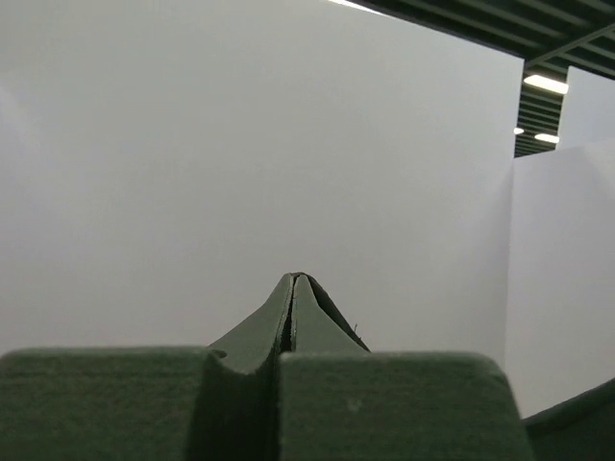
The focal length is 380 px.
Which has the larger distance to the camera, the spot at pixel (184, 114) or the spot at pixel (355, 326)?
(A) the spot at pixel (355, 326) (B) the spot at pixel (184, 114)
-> A
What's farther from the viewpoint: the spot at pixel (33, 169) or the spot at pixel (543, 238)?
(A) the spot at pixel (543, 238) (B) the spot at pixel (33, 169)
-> A
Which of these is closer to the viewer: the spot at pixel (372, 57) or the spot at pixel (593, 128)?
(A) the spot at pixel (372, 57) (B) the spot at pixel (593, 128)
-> A
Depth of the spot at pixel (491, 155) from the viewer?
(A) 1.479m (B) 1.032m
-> B
